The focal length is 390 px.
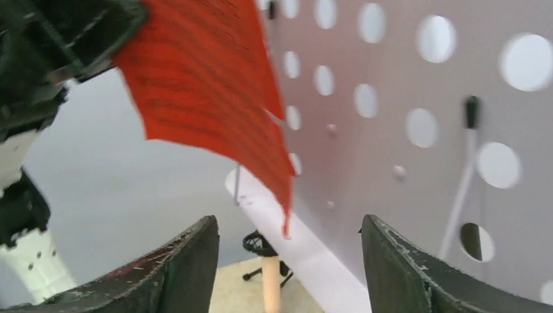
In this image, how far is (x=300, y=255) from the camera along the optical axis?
1.027ft

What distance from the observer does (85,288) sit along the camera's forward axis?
0.082 metres

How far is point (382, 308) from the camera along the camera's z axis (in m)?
0.123

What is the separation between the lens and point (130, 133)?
83.5cm

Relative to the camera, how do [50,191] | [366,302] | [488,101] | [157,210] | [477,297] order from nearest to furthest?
[477,297] < [488,101] < [366,302] < [50,191] < [157,210]

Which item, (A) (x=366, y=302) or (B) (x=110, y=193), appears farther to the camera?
(B) (x=110, y=193)

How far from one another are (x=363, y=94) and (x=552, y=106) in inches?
4.10

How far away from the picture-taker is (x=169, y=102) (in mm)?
310

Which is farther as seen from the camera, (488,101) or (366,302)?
(366,302)

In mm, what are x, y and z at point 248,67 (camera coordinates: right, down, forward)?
(-14, -46, 202)

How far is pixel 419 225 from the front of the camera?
20.4cm

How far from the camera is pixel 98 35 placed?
0.986 feet

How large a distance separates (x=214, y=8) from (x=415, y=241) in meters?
0.167

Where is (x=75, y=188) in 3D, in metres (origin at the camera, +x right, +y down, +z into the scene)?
(-0.430, 0.068, 0.843)

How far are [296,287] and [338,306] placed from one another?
2.180 feet

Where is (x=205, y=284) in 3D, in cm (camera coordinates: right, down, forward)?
(-2.5, 4.5, 13.4)

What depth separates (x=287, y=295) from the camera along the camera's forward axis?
87.8cm

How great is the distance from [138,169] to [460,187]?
0.802 meters

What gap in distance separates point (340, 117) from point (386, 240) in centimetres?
13.9

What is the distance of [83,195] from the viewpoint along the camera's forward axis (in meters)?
0.855

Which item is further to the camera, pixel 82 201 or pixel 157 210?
pixel 157 210

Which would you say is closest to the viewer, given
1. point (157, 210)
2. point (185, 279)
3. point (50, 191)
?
point (185, 279)

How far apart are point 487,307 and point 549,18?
0.354 feet
